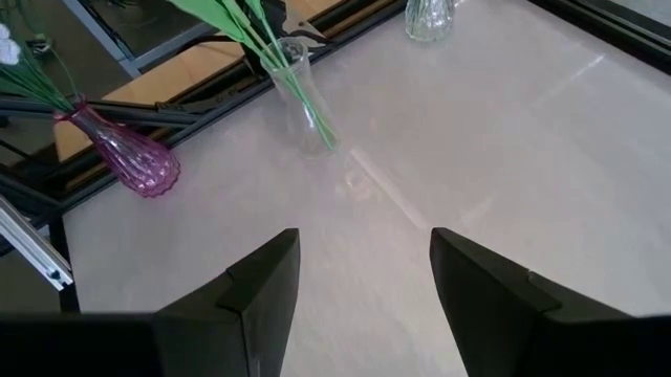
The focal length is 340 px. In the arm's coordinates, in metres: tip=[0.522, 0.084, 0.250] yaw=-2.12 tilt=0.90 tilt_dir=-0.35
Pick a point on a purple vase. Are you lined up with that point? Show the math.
Purple vase: pixel (141, 160)
Going straight down, the gripper lands at: (408, 332)
Error right in the image ~ -0.292 m
Error up in the image ~ 0.188 m
Image right, in the arm's axes = (cos(yaw), sin(yaw)) = (cos(-2.12), sin(-2.12)) = (-0.522, -0.853)
Image up, in the arm's axes = (-sin(yaw), cos(yaw)) = (0.853, -0.522)
Move = error right * image right + error up * image up = -0.292 * (-0.522, -0.853) + 0.188 * (0.853, -0.522) = (0.313, 0.151) m
Goal = tip + move = (0.522, 0.084) + (0.313, 0.151) = (0.835, 0.235) m
Distance to move = sqrt(0.313**2 + 0.151**2) = 0.348 m
Lined up (within 0.02 m)? 0.348 >= 0.02, so no
